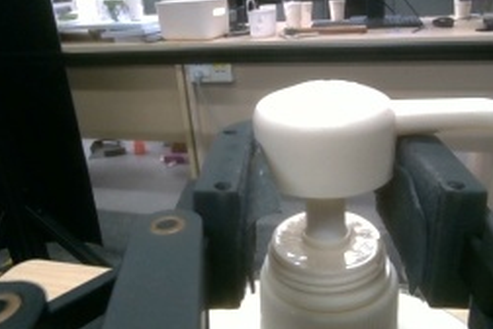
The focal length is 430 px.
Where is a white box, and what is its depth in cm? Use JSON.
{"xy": [192, 18], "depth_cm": 158.2}
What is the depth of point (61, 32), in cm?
178.3
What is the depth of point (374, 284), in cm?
8.8
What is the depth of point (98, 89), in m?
1.787
